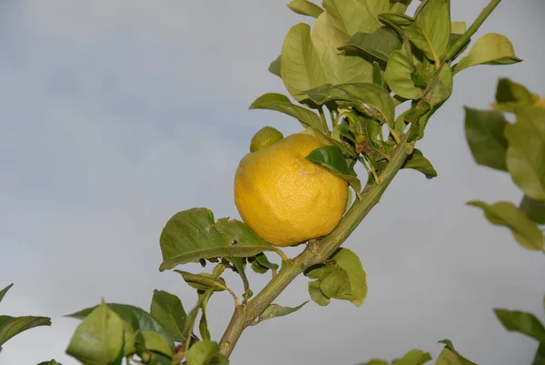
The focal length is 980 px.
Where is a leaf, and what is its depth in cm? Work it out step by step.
Location: (206, 238)
Endpoints: (161, 238), (276, 248)
Size in pixels = sqrt((276 - 161)^2 + (248 - 238)^2) = 115 px
Real size ≈ 7.9 cm
Distance = focal length * real size / size in pixels = 980 * 7.9 / 115 = 67.3 cm
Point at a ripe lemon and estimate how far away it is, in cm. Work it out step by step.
Location: (289, 192)
Endpoints: (241, 160), (336, 225)
Size in pixels = sqrt((336 - 241)^2 + (225 - 160)^2) = 115 px
Real size ≈ 7.5 cm
Distance = focal length * real size / size in pixels = 980 * 7.5 / 115 = 63.9 cm
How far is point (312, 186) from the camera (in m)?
0.63
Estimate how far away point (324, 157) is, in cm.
61.5
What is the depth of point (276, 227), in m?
0.64
